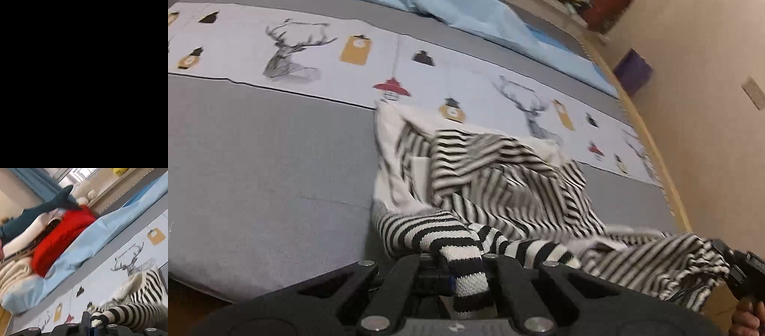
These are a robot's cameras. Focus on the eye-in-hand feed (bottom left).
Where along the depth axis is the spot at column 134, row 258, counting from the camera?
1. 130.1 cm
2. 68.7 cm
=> 2.
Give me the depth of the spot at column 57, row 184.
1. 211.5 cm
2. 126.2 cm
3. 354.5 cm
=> 1.
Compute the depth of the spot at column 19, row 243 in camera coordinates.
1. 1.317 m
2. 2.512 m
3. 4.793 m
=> 1.
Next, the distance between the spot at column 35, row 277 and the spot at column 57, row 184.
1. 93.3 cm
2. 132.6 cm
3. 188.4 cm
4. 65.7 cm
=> 2.
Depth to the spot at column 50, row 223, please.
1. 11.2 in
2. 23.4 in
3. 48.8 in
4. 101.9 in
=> 3.
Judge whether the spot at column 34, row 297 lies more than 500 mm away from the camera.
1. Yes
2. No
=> 1.
